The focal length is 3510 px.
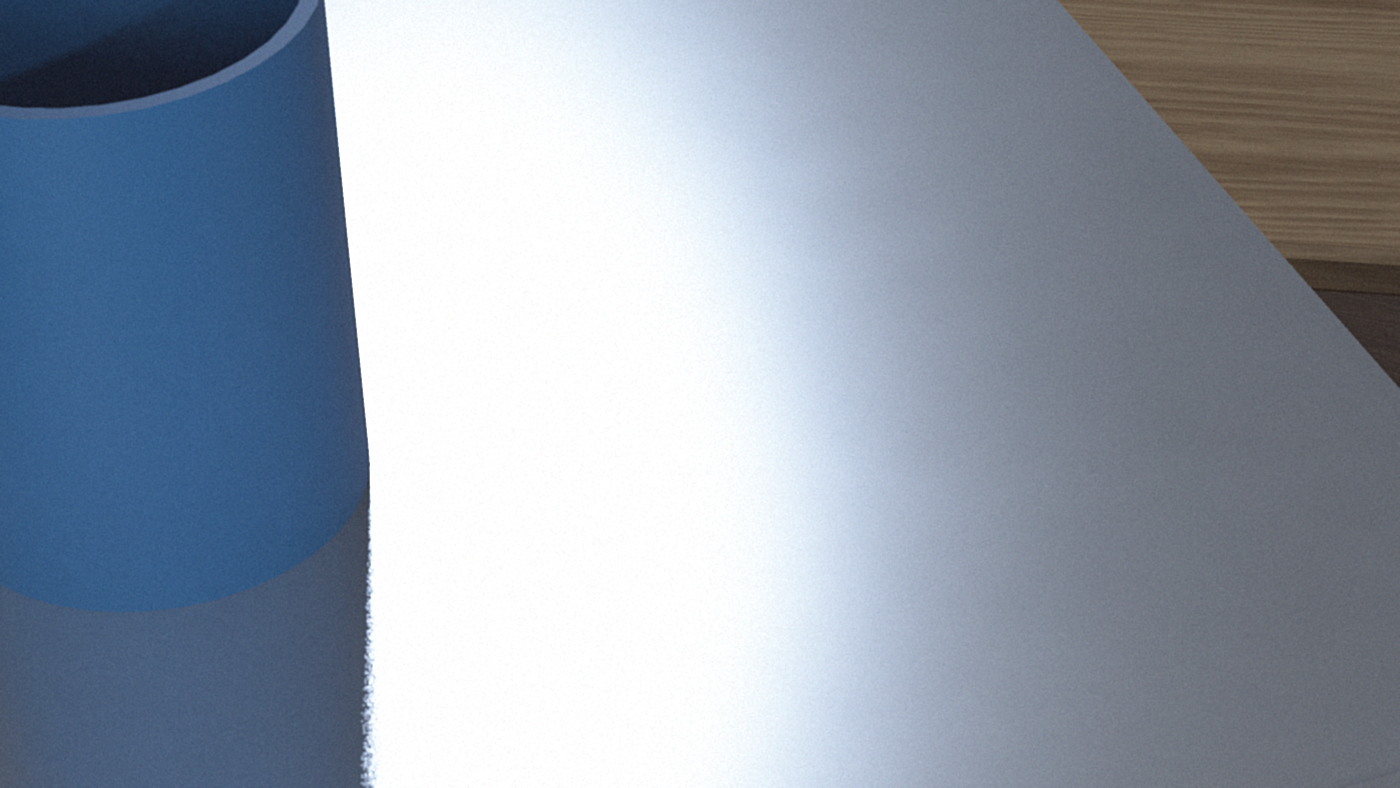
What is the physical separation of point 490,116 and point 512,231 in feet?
0.137

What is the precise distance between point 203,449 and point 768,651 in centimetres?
9.7

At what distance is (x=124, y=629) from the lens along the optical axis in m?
0.576

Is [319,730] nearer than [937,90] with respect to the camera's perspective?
Yes

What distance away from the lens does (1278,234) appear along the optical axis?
1.860 metres

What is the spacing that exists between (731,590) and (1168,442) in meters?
0.085

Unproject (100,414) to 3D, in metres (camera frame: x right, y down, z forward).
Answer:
(-0.095, 0.003, 0.555)

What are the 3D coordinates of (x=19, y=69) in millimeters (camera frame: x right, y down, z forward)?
(-115, -55, 593)

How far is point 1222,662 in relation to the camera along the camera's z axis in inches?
22.16

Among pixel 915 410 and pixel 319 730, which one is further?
pixel 915 410

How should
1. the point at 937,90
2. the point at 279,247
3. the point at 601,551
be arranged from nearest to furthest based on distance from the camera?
1. the point at 279,247
2. the point at 601,551
3. the point at 937,90

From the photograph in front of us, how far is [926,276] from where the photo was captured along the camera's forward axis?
65.2 centimetres

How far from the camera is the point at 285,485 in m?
0.578

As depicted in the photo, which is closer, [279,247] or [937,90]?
[279,247]

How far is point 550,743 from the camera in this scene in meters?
0.551

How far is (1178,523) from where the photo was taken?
592mm

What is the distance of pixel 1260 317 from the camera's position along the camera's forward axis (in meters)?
0.639

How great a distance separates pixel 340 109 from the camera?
704mm

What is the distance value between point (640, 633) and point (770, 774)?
40 millimetres

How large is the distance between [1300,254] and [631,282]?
4.087 ft

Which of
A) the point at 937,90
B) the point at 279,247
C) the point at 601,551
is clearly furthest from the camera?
the point at 937,90

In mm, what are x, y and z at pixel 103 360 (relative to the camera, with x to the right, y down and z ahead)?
(-93, -5, 549)

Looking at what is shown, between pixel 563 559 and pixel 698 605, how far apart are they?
2.6 centimetres
